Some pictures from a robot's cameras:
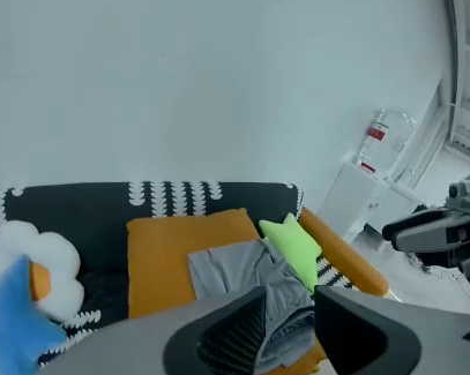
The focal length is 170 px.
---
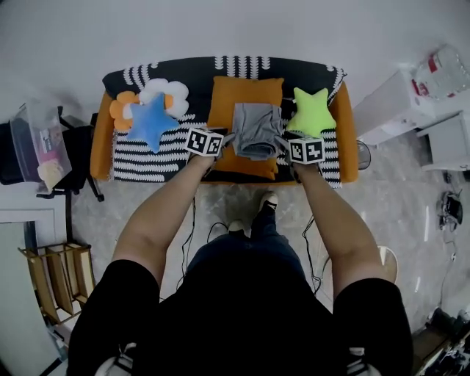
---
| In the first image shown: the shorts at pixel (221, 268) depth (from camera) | 34.5 centimetres |
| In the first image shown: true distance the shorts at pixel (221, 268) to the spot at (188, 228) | 17.6 centimetres |
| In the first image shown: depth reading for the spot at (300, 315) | 26.3 centimetres |
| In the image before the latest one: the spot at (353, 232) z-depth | 101.8 centimetres |
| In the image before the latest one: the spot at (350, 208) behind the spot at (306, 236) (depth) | 25.1 centimetres |
